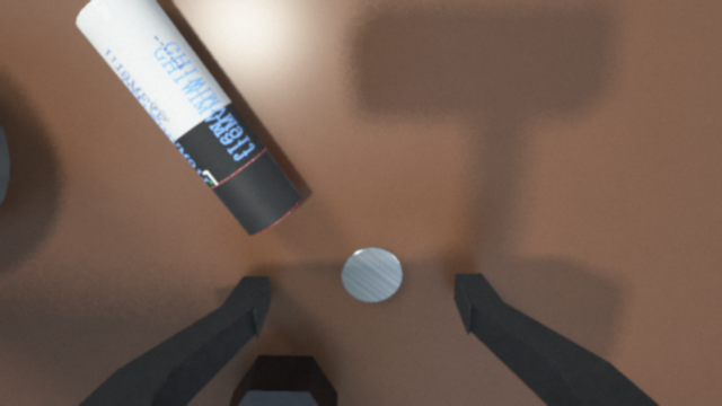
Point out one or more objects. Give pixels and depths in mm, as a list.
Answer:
- coin (371, 274): 138 mm
- battery (190, 108): 104 mm

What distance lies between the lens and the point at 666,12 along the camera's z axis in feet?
0.383

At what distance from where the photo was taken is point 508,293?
144 millimetres

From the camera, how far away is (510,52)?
11.9 cm

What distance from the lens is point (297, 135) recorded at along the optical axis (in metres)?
0.125

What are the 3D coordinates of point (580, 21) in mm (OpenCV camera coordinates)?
(59, -49, 117)

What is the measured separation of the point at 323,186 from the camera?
13.0cm

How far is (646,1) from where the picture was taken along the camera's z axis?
116mm

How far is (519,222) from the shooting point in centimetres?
13.6

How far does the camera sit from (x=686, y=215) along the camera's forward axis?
0.137 metres

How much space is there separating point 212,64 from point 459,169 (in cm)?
7.6

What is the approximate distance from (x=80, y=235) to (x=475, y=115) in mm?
124

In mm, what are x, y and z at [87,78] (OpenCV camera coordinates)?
(-74, -34, 118)
